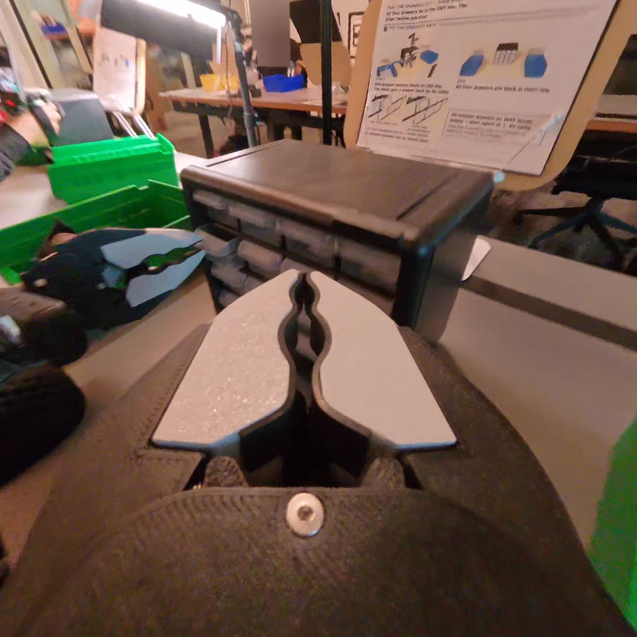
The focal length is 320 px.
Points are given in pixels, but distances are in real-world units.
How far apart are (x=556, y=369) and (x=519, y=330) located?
0.212 ft

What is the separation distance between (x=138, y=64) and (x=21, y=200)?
20.15 inches

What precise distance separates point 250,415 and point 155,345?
404mm

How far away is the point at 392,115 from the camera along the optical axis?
49.1cm

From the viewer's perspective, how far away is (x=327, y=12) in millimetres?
1257

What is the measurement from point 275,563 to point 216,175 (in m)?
0.307

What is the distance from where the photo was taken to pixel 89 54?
2538 millimetres

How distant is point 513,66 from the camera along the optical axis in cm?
38.6

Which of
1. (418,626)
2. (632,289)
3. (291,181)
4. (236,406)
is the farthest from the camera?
(632,289)

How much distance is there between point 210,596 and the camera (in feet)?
0.145

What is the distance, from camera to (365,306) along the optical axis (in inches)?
4.16

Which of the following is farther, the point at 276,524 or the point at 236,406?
the point at 236,406

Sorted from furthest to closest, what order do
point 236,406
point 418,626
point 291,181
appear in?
point 291,181, point 236,406, point 418,626

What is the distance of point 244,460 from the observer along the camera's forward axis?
70 mm

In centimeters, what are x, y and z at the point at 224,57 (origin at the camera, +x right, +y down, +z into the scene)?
(-76.6, -212.0, 238.0)

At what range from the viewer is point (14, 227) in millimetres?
462

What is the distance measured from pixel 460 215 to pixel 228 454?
0.236 metres

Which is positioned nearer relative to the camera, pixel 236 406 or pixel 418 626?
pixel 418 626

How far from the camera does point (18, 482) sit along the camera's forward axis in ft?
0.967

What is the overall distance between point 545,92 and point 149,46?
573.6 centimetres

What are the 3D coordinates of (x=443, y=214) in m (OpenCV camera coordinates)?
(0.087, -0.075, 0.222)

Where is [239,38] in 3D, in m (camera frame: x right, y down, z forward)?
(-0.205, -0.720, 0.752)
